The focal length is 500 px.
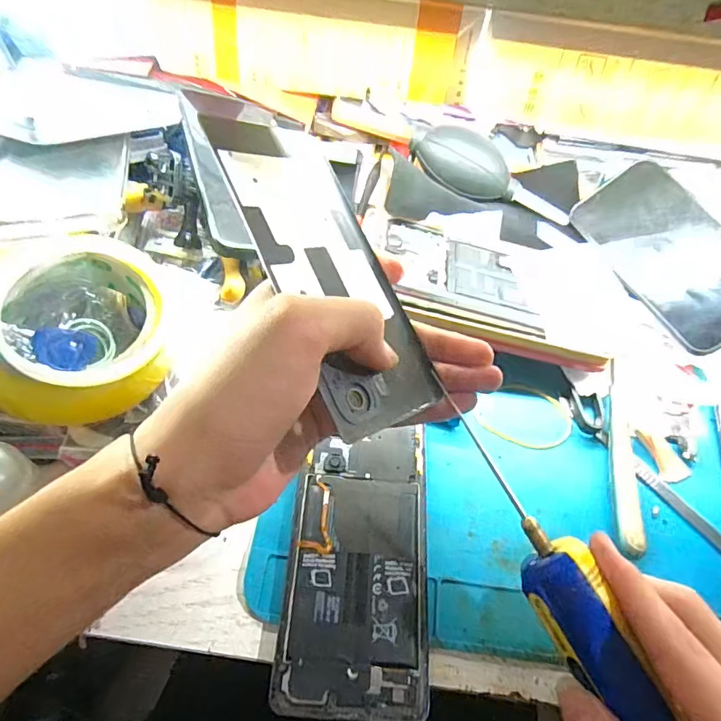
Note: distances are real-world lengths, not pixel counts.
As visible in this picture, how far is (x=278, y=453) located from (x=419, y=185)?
0.763 feet

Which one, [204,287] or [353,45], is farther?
[204,287]

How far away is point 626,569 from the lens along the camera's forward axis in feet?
0.697

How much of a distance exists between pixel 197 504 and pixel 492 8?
246mm

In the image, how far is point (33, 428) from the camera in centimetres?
25.9

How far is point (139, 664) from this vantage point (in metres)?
0.822

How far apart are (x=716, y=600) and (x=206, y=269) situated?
0.372 meters

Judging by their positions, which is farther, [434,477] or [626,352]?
[626,352]

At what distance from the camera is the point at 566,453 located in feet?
1.033

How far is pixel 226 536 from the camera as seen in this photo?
0.895 ft

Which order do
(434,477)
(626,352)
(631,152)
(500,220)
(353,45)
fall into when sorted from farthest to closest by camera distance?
(631,152)
(500,220)
(626,352)
(434,477)
(353,45)

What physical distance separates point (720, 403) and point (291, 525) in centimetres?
29.3

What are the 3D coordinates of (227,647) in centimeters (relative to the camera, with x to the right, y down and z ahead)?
(-6.6, 14.3, 24.6)

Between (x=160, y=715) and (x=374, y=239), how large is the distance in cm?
43.7

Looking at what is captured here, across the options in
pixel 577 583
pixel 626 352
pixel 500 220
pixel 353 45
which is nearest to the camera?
pixel 577 583

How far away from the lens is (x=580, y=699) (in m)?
0.206

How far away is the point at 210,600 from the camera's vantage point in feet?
0.841

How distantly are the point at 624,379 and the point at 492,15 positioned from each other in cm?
23.4

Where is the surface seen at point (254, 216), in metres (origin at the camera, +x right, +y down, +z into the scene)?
(-0.046, -0.063, 0.215)

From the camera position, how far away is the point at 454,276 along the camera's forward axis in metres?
0.341

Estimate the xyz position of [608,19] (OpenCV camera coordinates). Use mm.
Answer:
(111, -152, 221)

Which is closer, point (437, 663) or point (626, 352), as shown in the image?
point (437, 663)

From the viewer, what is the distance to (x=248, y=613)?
0.255 metres
